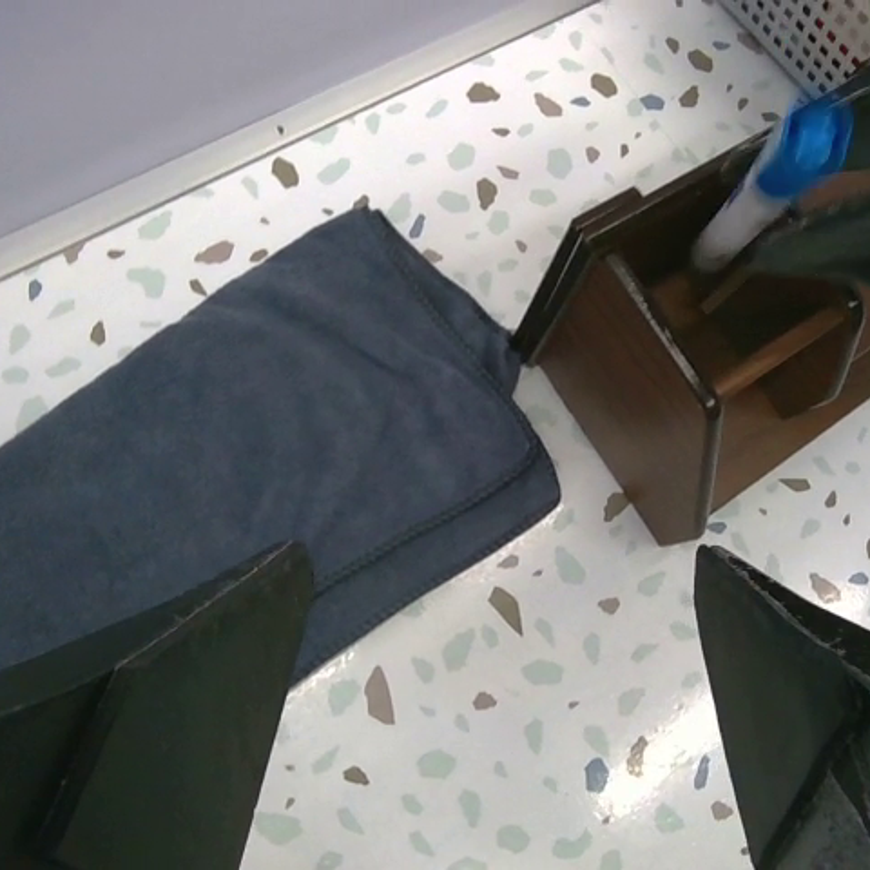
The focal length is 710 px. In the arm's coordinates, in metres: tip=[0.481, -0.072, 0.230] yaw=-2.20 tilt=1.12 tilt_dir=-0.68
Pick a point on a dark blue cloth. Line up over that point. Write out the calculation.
Dark blue cloth: pixel (258, 472)
Going straight down, the gripper lands at: (470, 604)
Offset right in the picture ≈ -0.106 m
Offset up in the picture ≈ 0.061 m
Picture right, in the arm's axes = (cos(yaw), sin(yaw)) = (cos(-2.20), sin(-2.20)) = (-0.589, -0.808)
Picture up, in the arm's axes = (-sin(yaw), cos(yaw)) = (0.808, -0.589)
Move = offset right × picture right + offset up × picture up = -0.106 × (-0.589, -0.808) + 0.061 × (0.808, -0.589) = (0.112, 0.050) m
Target = tip + move = (0.481, -0.072) + (0.112, 0.050) = (0.593, -0.022) m
Distance to move = √(0.112² + 0.050²) = 0.123 m
Already lined up (within 0.02 m)? 0.123 ≥ 0.02, so no
